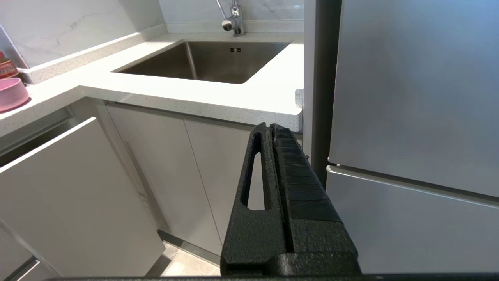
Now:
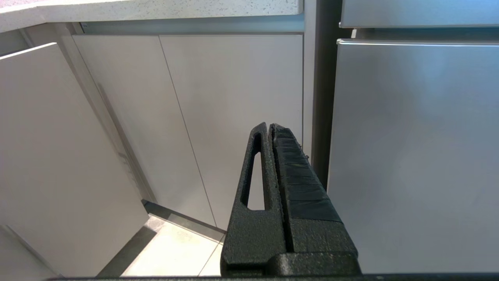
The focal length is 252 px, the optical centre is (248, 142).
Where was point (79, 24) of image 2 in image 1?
[115, 101]
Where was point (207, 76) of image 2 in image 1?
[223, 152]
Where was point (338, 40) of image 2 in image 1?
[327, 168]
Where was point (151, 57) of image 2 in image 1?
[176, 132]
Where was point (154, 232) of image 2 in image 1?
[169, 260]
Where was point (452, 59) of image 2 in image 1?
[403, 196]
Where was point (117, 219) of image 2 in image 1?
[139, 253]
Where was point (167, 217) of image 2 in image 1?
[179, 244]
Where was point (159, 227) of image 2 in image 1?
[173, 254]
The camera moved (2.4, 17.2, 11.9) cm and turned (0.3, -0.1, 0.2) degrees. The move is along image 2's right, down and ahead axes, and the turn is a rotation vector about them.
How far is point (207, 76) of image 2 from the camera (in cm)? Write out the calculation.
In image 1: (223, 152)
Lens distortion: small
Corrected for the turn = (223, 152) rotated by (-0.3, 0.1, -0.2) degrees = (223, 153)
Parallax in y = 153 - 76 = 77 px
Pixels from centre = 153 - 142 = 11 px
Depth = (focal length * move down - pixels from centre * move ahead) / parallax = (252 * 17.2 - 11 * 11.9) / 77 = (4334.4 - 130.9) / 77 = 4203.5 / 77 = 54.6 cm
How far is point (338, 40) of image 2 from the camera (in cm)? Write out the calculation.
In image 1: (327, 168)
Lens distortion: small
Corrected for the turn = (327, 168) rotated by (-0.3, 0.1, -0.2) degrees = (328, 169)
Parallax in y = 169 - 40 = 129 px
Pixels from centre = 169 - 142 = 27 px
Depth = (focal length * move down - pixels from centre * move ahead) / parallax = (252 * 17.2 - 27 * 11.9) / 129 = (4334.4 - 321.3) / 129 = 4013.1 / 129 = 31.1 cm
